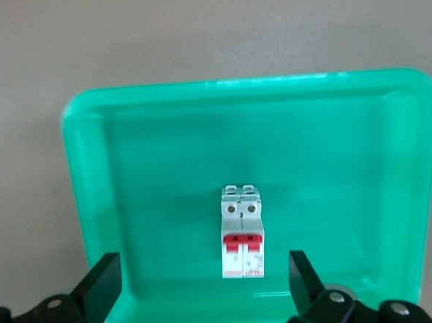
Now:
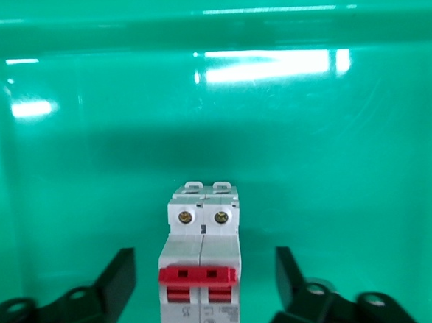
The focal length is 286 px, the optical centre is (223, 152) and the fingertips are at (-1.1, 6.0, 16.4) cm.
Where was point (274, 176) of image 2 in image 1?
[280, 180]
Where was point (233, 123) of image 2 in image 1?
[253, 149]
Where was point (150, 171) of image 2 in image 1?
[203, 179]
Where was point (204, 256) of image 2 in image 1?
[244, 229]
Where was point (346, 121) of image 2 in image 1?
[325, 145]
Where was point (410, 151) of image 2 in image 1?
[365, 162]
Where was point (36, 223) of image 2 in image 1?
[132, 212]
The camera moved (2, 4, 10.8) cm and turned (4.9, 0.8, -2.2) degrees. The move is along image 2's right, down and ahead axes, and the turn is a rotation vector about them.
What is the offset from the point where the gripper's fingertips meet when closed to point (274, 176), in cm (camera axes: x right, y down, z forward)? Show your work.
Match in image 1: (280, 180)
Lens distortion: small
Corrected for the turn = (280, 180) rotated by (-4.9, -0.8, 2.2) degrees = (275, 207)
Parallax in y = 207 - 176 = 31 px
Pixels from centre = 207 - 152 = 55 px
Depth = (focal length × move down - pixels from centre × move ahead) / parallax = (286 × 4 - 55 × 10.8) / 31 = (1144 - 594) / 31 = 550 / 31 = 17.7 cm
Right of the camera = (x - centre x) × depth / focal length = (274 - 223) × 17.7 / 286 = 3.2 cm
Down from the camera = (y - centre y) × depth / focal length = (176 - 152) × 17.7 / 286 = 1.5 cm
From the fingertips = (right, down, depth) - fingertips = (3.2, 1.5, 17.7) - (-1.1, 6.0, 16.4) = (4.3, -4.5, 1.3) cm
Would closing now pinch that exact spot? no
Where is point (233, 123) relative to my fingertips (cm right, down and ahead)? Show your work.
Match in image 1: (253, 149)
Lens distortion: small
Corrected for the turn = (253, 149) rotated by (-4.9, -0.8, 2.2) degrees = (249, 175)
Parallax in y = 175 - 123 = 52 px
Pixels from centre = 175 - 152 = 23 px
Depth = (focal length × move down - pixels from centre × move ahead) / parallax = (286 × 4 - 23 × 10.8) / 52 = (1144 - 248.4) / 52 = 895.6 / 52 = 17.2 cm
Right of the camera = (x - centre x) × depth / focal length = (233 - 223) × 17.2 / 286 = 0.6 cm
Down from the camera = (y - centre y) × depth / focal length = (123 - 152) × 17.2 / 286 = -1.7 cm
From the fingertips = (right, down, depth) - fingertips = (0.6, -1.7, 17.2) - (-1.1, 6.0, 16.4) = (1.7, -7.7, 0.8) cm
Would closing now pinch that exact spot? no
